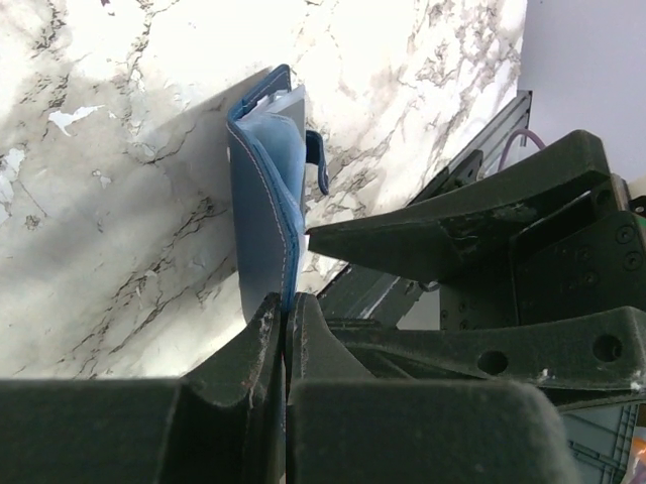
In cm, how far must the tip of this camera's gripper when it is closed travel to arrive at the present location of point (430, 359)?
5.2

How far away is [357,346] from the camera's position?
162mm

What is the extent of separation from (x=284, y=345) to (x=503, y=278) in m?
0.119

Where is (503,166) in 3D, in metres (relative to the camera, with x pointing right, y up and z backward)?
(0.266, 0.111, -0.651)

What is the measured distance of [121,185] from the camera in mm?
179

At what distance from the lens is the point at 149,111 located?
181mm

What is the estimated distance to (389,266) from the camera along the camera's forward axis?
0.213 metres

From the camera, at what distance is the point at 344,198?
1.069 ft

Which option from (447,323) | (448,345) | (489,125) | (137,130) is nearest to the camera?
(448,345)

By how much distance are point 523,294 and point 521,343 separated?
0.041 meters

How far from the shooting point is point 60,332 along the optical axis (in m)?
0.172

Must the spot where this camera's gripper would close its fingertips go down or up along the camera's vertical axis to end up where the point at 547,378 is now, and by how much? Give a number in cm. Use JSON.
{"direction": "down", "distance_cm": 2.0}

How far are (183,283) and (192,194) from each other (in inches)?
1.81

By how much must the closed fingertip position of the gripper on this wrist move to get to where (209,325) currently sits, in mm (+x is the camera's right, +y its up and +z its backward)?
(-53, -26, -94)

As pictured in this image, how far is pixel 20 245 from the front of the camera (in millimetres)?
153

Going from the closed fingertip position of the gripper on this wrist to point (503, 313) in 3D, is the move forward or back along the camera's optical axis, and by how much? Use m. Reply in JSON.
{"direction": "forward", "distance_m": 0.033}

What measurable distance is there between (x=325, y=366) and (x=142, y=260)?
141 mm

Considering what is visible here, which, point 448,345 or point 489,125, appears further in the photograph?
point 489,125

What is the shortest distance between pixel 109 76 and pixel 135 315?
0.341 feet

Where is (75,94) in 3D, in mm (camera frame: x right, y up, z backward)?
(-90, 54, -156)

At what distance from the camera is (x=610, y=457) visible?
2223 millimetres

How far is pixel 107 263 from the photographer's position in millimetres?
182

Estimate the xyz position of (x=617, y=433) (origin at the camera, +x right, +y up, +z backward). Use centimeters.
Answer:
(155.8, -101.4, -231.4)

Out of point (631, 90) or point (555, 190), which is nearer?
point (555, 190)

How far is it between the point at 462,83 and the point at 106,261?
411 millimetres

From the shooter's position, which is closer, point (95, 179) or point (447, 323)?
point (95, 179)

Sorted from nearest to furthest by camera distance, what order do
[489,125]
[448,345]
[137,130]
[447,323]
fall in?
[448,345] → [137,130] → [447,323] → [489,125]
